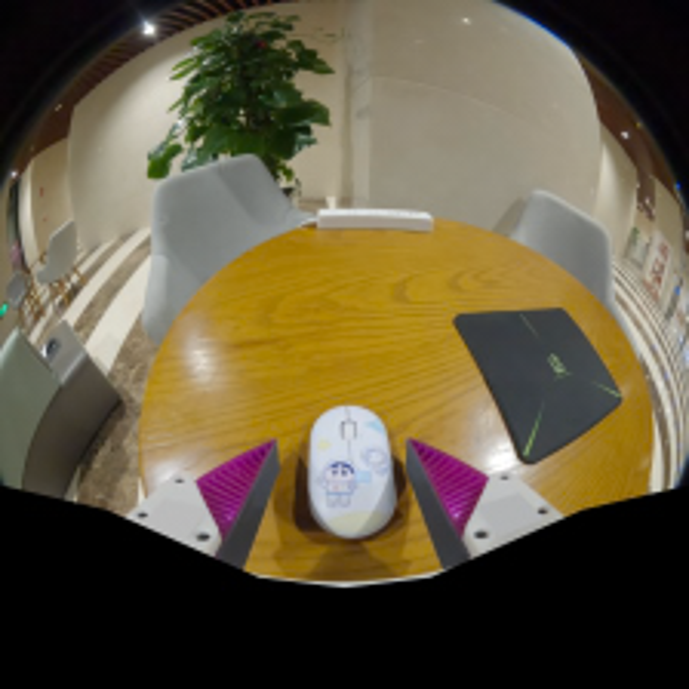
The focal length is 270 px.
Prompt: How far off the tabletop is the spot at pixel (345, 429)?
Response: About 23 mm.

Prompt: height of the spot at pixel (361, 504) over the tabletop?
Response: About 26 mm.

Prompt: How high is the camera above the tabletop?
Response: About 206 mm.

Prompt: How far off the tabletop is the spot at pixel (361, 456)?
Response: About 25 mm.

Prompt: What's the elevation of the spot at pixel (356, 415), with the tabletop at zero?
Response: About 20 mm.

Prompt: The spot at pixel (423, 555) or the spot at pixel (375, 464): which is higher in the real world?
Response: The spot at pixel (375, 464).

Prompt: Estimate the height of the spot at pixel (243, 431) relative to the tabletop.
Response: About 0 mm.

